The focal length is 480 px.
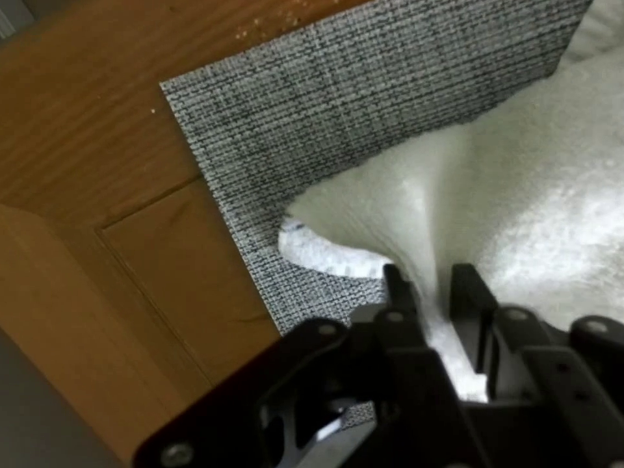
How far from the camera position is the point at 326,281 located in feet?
0.79

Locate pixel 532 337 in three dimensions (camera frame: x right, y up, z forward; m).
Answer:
(0.054, -0.025, 0.114)

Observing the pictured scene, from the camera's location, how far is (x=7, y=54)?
212 mm

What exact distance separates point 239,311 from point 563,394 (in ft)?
0.61

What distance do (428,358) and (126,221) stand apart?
181mm

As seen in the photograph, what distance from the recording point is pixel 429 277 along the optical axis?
164 millimetres

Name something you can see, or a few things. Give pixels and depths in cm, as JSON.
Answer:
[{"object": "placemat", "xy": [329, 110], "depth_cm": 21.0}]

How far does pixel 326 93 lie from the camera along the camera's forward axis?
0.681ft

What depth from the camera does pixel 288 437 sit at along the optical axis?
0.10m

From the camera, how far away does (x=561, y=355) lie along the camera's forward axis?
0.10 meters

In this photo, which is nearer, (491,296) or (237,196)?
(491,296)

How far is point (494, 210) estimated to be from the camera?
163 millimetres

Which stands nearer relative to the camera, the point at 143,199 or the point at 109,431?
the point at 143,199

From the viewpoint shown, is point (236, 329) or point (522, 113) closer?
point (522, 113)

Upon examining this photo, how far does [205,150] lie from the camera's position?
0.22 meters

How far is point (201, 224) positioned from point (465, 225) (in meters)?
0.13

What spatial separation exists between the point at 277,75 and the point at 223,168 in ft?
0.16

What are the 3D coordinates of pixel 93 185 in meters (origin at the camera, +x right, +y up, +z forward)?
(-0.101, 0.023, 0.230)
